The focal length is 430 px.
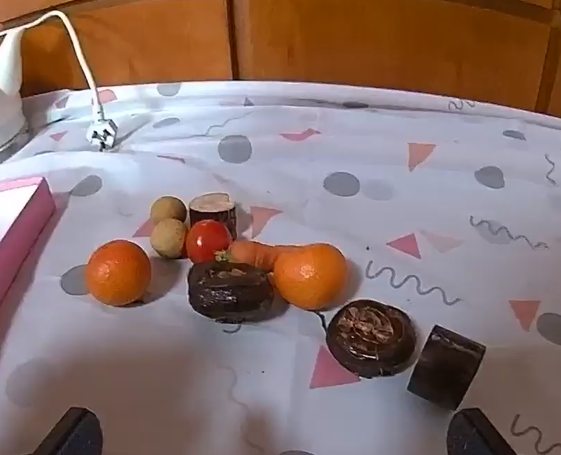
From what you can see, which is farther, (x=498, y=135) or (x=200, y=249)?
(x=498, y=135)

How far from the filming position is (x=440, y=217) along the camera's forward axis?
0.32 m

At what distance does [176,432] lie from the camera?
0.17 m

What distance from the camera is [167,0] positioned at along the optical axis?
452mm

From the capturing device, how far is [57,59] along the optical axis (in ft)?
1.64

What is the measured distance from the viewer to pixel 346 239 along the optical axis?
0.29m

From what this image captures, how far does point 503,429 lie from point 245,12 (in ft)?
1.58

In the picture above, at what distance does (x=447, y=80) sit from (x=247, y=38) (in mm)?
243

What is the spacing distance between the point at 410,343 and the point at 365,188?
6.88 inches

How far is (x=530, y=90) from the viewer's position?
0.45m

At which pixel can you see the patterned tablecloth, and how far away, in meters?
(526,216), 0.317 meters

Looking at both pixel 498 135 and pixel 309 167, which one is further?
pixel 498 135

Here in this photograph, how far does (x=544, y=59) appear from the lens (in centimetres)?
42.3

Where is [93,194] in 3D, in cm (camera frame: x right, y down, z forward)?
(-15.5, -3.1, 33.3)

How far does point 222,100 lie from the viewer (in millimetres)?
484

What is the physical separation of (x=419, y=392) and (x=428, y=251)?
0.421ft

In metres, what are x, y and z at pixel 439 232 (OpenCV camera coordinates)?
(0.118, 0.001, 0.303)
